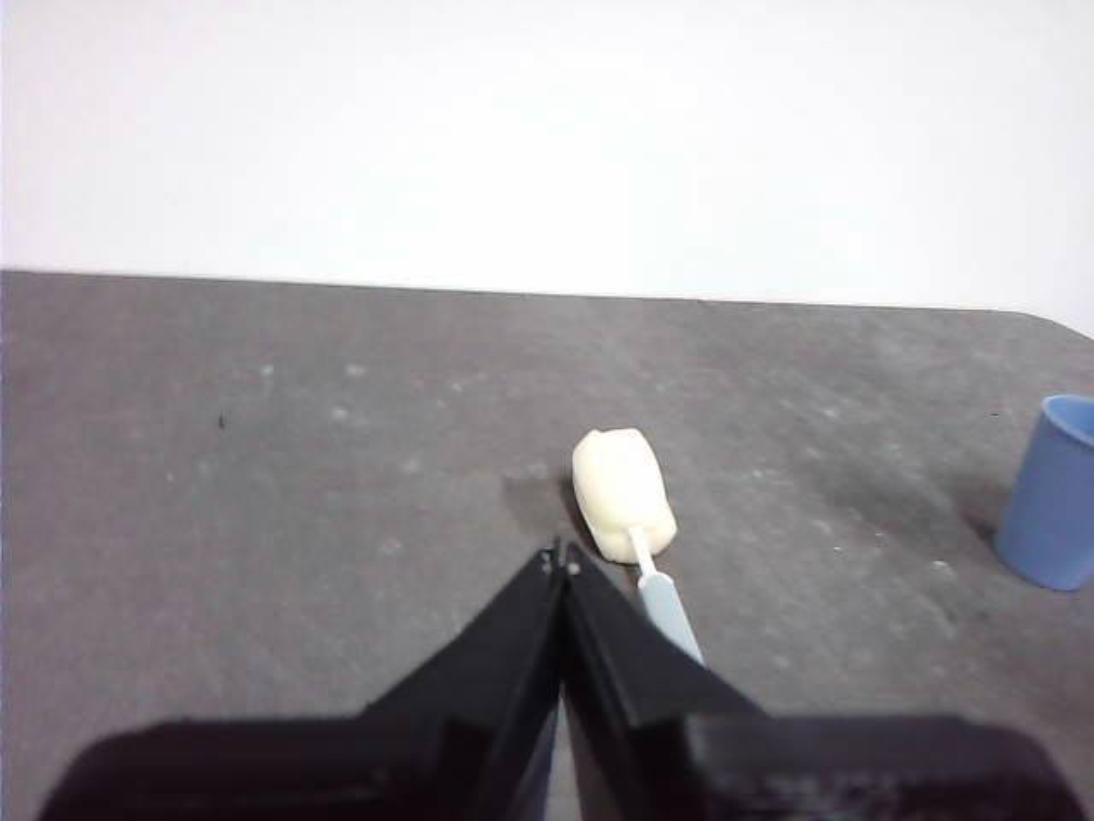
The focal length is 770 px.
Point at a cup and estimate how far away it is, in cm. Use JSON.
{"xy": [1046, 529], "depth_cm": 49.3}
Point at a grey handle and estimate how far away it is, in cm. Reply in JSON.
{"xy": [658, 594], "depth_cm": 40.6}
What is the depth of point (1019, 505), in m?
0.509
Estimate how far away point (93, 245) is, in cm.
68.2
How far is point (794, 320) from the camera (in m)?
0.903
